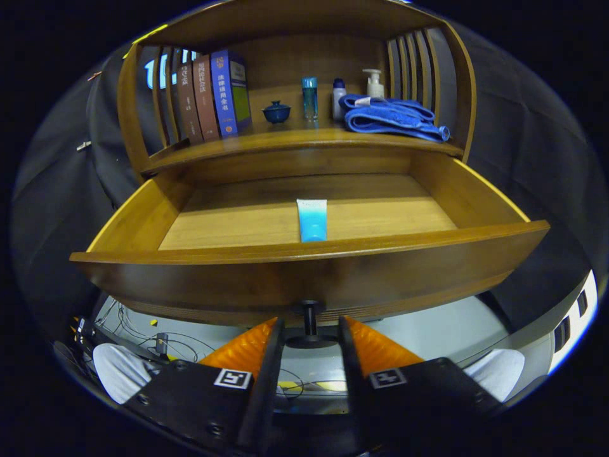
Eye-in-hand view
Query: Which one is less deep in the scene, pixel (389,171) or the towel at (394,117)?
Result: The nearer one is the towel at (394,117).
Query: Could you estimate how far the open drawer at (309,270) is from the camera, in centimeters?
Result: Around 11.0 centimeters.
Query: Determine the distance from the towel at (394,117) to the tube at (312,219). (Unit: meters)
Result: About 0.231 meters, straight-line.
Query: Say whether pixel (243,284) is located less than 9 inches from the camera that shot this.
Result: yes
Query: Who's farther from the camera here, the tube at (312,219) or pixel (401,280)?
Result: Farther: the tube at (312,219)
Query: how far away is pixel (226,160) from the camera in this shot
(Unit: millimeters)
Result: It's about 377 millimeters away.
